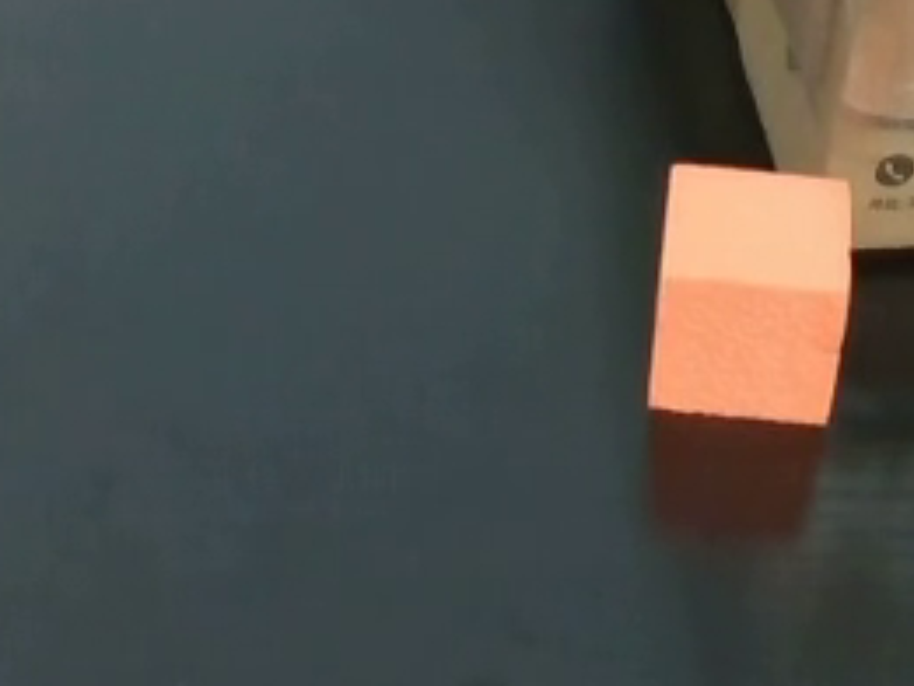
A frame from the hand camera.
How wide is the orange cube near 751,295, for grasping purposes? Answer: 0.037 metres
